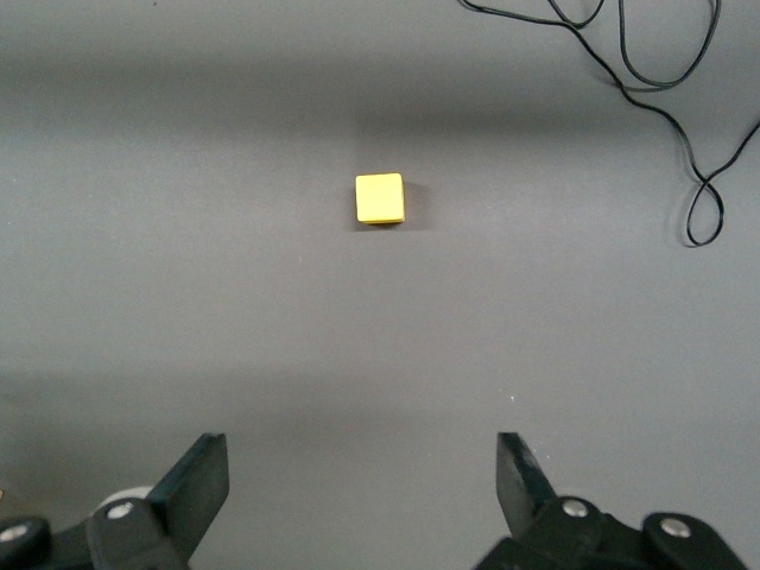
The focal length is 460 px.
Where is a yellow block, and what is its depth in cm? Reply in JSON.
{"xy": [378, 190], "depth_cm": 50.6}
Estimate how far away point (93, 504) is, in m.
0.60
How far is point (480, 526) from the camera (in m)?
0.56
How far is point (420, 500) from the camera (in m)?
0.57
